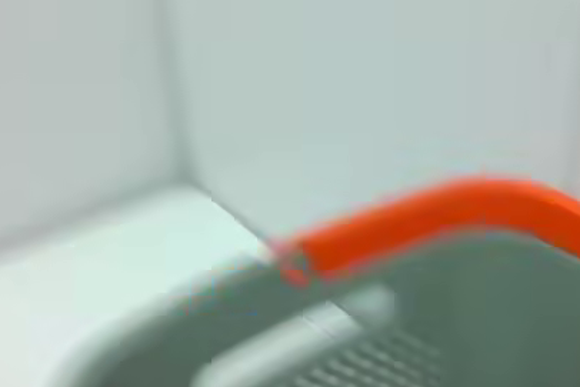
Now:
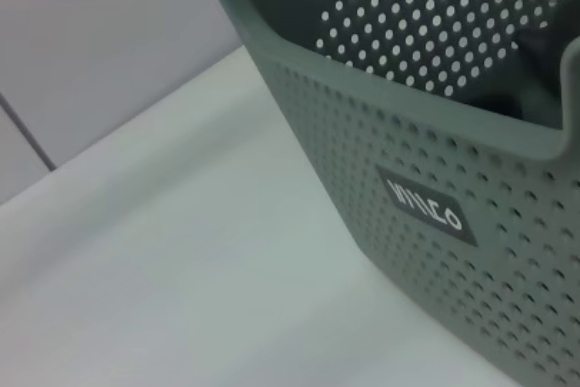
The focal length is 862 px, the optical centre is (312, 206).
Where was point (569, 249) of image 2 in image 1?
out of view
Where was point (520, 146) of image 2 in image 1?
out of view
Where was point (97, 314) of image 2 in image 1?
out of view
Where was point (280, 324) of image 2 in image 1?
out of view
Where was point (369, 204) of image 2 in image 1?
out of view
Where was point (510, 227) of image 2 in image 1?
out of view
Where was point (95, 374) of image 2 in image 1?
out of view
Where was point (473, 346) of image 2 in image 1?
out of view
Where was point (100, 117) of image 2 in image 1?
out of view
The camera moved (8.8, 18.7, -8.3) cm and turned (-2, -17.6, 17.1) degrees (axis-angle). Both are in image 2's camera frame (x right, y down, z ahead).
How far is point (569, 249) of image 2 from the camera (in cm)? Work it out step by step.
Match in image 1: out of view, so can't triangulate
Estimated depth ≈ 24.6 cm
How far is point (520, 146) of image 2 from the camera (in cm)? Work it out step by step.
Match in image 1: out of view, so can't triangulate
Estimated depth ≈ 21.9 cm
